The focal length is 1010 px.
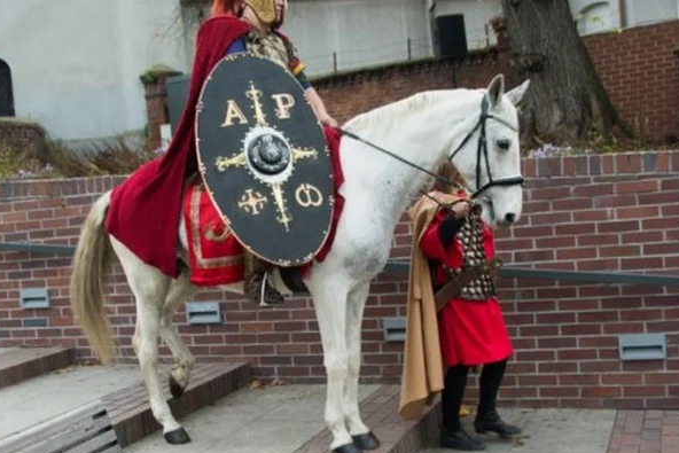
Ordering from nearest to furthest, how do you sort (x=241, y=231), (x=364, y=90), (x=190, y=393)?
(x=241, y=231)
(x=190, y=393)
(x=364, y=90)

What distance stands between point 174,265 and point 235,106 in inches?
40.4

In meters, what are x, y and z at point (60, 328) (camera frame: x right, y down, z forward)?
(-2.24, 0.82, 8.01)

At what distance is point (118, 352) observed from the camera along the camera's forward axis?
7838 millimetres

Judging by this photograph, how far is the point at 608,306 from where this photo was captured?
6501 millimetres

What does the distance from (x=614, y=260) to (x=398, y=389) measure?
5.38ft

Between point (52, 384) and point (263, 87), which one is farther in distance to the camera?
point (52, 384)

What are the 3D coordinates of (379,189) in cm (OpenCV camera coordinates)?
(21, -19, 529)

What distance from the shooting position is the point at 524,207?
6.61 metres

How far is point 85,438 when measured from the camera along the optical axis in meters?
3.48

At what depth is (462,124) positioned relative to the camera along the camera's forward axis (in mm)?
5272

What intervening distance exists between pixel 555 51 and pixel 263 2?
14.7ft

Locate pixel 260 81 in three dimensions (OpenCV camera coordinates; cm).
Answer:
(-41, -75, 522)

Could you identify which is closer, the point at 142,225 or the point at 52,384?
the point at 142,225

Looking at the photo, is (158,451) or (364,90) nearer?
(158,451)

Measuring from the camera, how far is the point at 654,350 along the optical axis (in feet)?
21.0

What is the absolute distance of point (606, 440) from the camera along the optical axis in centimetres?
584

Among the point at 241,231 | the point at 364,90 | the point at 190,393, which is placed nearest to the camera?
the point at 241,231

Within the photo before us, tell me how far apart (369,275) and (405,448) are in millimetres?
1022

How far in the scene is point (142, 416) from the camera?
5.91 metres

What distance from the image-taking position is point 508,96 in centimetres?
524

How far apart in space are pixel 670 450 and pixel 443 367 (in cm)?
131

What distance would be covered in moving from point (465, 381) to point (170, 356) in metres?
2.91
